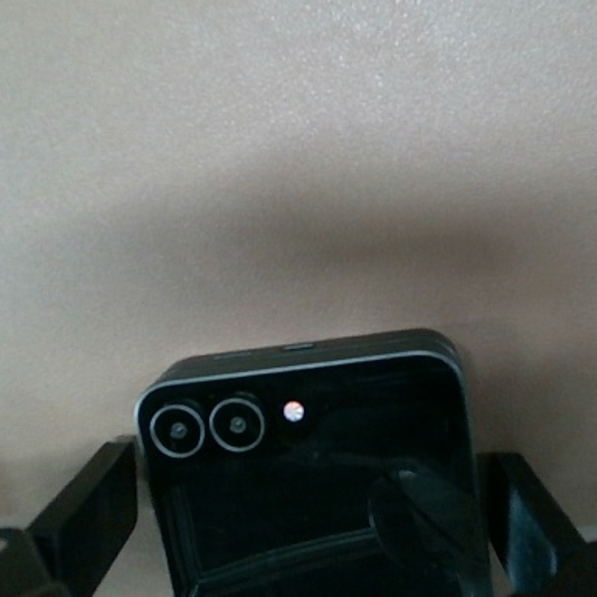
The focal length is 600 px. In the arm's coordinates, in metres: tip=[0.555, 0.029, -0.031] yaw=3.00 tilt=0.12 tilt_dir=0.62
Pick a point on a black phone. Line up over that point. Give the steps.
Black phone: at (314, 465)
Going straight down, the gripper lands at: (314, 458)
Offset right in the image ≈ 0.005 m
Offset up in the image ≈ 0.019 m
Image right, in the arm's axes = (cos(yaw), sin(yaw)) = (cos(3.00), sin(3.00)) = (-0.990, 0.141)
Image up, in the arm's axes = (-sin(yaw), cos(yaw)) = (-0.141, -0.990)
Move = offset right × image right + offset up × image up = 0.005 × (-0.990, 0.141) + 0.019 × (-0.141, -0.990) = (-0.008, -0.018) m
Target = tip + move = (0.555, 0.029) + (-0.008, -0.018) = (0.547, 0.011) m
Distance to move = √((-0.008)² + (-0.018)²) = 0.01970 m
Already lined up (within 0.02 m)? 0.01970 < 0.02, so yes
